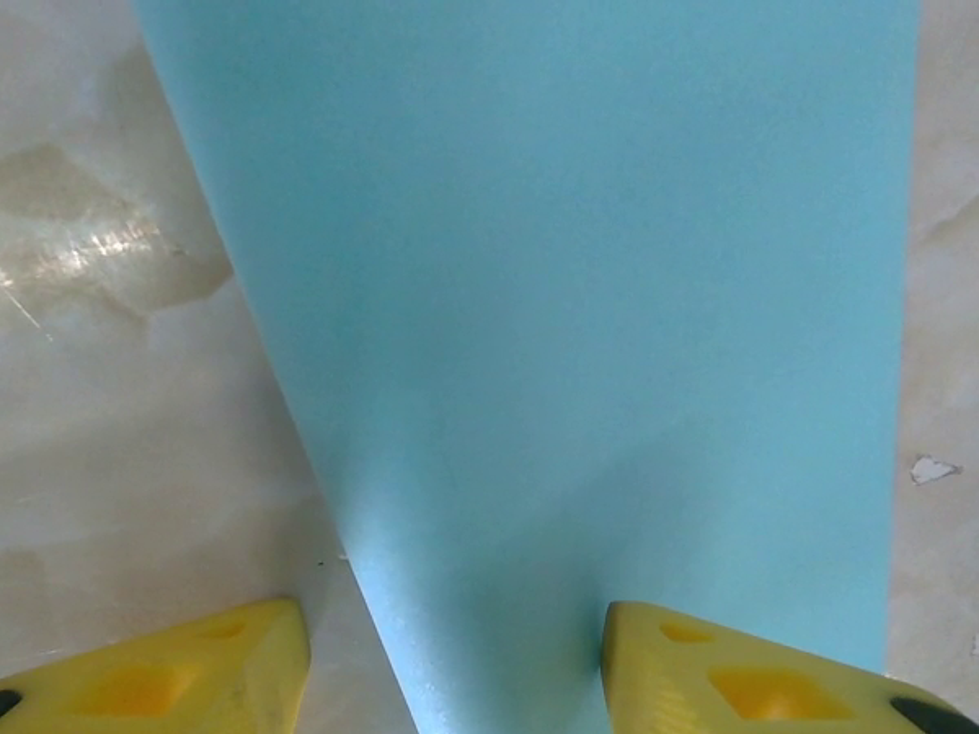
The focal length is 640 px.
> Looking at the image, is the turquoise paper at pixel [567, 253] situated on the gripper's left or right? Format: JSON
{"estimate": "right"}
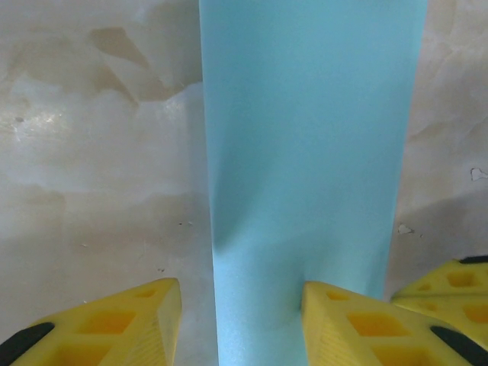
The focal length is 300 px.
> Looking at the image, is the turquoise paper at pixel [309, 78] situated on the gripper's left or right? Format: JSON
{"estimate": "right"}
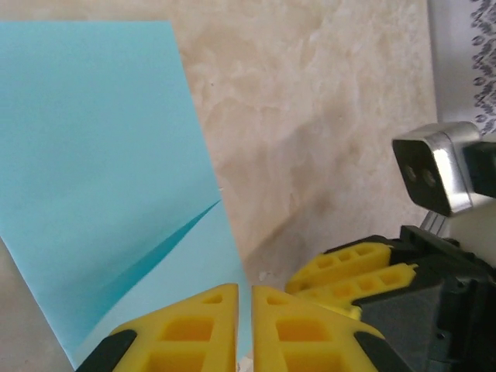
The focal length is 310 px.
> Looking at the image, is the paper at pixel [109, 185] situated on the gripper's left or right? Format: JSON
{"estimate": "left"}
